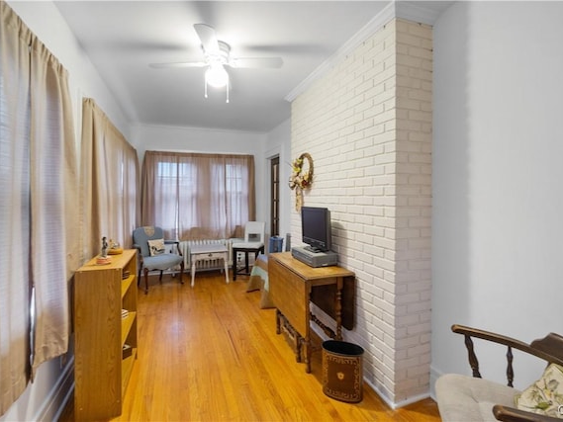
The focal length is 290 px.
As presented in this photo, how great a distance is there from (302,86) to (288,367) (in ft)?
8.75

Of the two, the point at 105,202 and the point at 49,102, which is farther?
the point at 105,202

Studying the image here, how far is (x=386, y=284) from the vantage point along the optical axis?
1903 mm

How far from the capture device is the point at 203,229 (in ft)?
16.8

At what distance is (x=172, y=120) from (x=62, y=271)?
135 inches

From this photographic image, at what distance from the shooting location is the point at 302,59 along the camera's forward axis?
2471 mm

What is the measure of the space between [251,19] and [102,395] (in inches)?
101

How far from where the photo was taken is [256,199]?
217 inches

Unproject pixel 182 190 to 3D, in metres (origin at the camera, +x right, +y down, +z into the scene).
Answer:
(-1.73, -0.36, 5.01)

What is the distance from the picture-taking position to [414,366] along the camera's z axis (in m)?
1.90

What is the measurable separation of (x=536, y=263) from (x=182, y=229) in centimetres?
468

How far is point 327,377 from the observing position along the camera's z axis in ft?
6.45

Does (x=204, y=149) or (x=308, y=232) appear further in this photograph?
(x=204, y=149)

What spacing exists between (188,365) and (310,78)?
9.19ft

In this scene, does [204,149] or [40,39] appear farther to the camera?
[204,149]

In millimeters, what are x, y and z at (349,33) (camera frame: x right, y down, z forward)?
(496, -1294, 2079)

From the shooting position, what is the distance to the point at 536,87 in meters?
1.36

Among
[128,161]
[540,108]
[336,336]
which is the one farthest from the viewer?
[128,161]

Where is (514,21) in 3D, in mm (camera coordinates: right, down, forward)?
(1169, -955, 1440)

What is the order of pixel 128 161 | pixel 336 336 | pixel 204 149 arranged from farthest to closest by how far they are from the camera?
pixel 204 149 → pixel 128 161 → pixel 336 336

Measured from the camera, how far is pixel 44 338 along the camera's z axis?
4.78 ft

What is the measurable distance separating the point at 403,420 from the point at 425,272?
911 millimetres

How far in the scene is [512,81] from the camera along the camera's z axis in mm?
1455
